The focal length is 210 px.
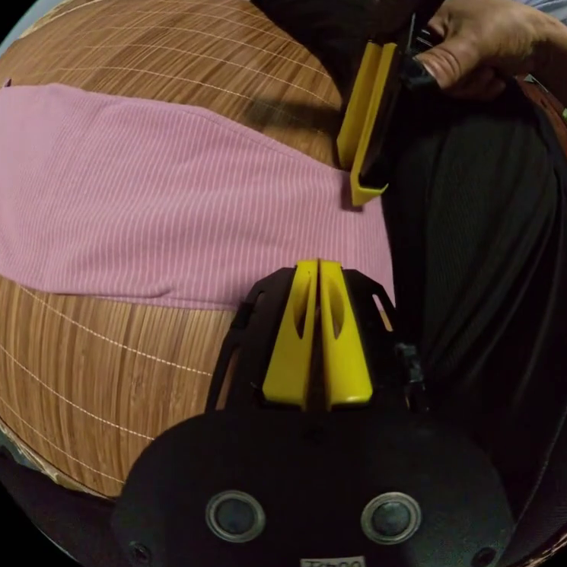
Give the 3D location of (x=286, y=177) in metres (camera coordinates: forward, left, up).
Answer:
(0.146, -0.001, 0.077)

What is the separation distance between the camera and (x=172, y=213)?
0.390 feet

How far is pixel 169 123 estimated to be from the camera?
122 millimetres

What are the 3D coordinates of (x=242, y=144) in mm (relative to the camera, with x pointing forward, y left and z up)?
(137, 33, 100)

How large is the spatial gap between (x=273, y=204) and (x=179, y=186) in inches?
2.55

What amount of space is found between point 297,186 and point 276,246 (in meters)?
0.048

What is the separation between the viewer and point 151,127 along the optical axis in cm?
11.9

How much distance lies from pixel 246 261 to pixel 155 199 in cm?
7.2

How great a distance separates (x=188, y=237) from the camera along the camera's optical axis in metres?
0.125

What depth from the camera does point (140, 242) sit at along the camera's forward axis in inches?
4.50

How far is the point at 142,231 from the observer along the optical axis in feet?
0.370

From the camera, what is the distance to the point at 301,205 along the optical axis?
148mm

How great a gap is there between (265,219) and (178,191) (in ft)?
0.200

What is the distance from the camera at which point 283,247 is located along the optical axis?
0.476 feet

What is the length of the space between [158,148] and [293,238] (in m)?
0.118

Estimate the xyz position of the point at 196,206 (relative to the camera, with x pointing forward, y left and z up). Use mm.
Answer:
(124, 55, 47)

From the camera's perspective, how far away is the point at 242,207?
0.436ft

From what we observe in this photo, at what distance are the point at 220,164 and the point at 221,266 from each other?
7.1cm
